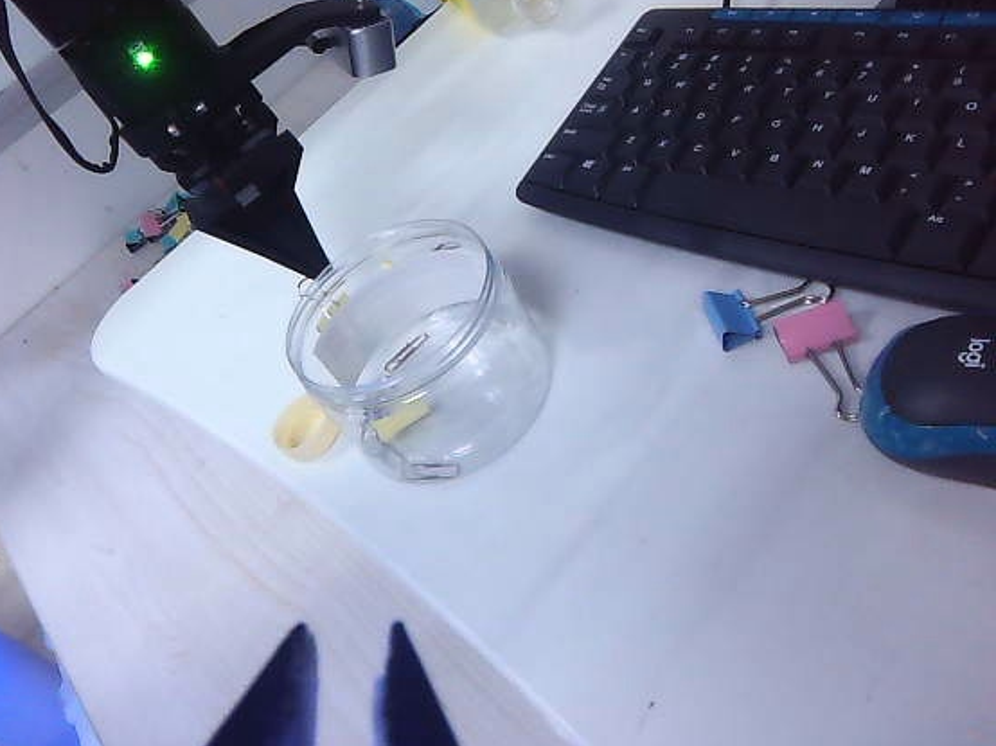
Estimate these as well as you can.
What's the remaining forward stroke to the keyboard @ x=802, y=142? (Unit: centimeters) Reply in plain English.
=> Projected onto the approach axis, the distance from the fingertips to the keyboard @ x=802, y=142 comes to 28.5 cm.
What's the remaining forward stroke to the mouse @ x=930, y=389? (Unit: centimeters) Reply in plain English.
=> Projected onto the approach axis, the distance from the fingertips to the mouse @ x=930, y=389 comes to 14.4 cm.
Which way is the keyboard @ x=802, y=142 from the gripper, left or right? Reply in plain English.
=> To reach the keyboard @ x=802, y=142, the hand has to go right.
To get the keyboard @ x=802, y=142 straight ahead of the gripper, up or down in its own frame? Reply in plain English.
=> For pointing at the keyboard @ x=802, y=142, the required vertical shift in the end effector's frame is down.
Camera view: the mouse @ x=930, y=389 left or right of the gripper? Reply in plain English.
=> To grasp the mouse @ x=930, y=389, the jaws have to slide right.
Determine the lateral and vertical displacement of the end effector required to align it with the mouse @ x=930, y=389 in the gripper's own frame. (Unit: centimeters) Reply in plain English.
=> The alignment correction needed for the mouse @ x=930, y=389 in the gripper's own frame is 15.9 cm right and 6.9 cm down.
